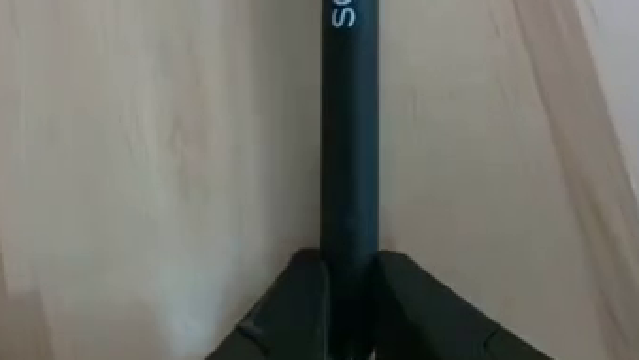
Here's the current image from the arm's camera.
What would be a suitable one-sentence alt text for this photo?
A robot's black gripper fingers hold a slim, dark, pen-like rod above a pale wooden surface.
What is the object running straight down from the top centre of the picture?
dark pen-like rod with white lettering
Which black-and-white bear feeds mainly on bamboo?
giant panda
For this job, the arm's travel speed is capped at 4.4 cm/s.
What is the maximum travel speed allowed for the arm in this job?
4.4 cm/s
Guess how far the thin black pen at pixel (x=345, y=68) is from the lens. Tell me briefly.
Its depth is about 102 millimetres.
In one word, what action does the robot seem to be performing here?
grasping
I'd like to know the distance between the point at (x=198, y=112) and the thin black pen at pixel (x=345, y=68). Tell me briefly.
approx 26 millimetres
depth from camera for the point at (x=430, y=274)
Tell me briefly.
Maybe 97 millimetres.
